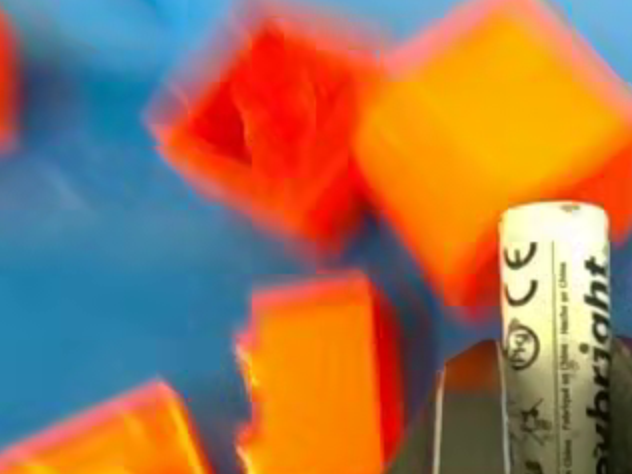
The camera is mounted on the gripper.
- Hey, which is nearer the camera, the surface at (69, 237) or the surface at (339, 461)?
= surface at (339, 461)
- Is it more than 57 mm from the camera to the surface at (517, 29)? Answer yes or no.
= yes
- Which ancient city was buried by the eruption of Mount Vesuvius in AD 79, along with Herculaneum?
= Pompeii was buried by the eruption of Mount Vesuvius in AD 79.
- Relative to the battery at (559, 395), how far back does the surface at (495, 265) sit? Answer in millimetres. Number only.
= 26
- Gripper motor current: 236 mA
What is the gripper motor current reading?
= The gripper motor current is 236 mA.
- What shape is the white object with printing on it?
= A cylinder
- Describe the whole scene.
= Several blurry orange and red blocks lie on a blue surface. In the lower right, a white battery with dark printing stands upright by the dark gripper jaws.
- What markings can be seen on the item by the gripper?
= It has dark printed lettering, including a CE mark and small lines of text.
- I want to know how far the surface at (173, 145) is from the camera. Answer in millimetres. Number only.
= 145
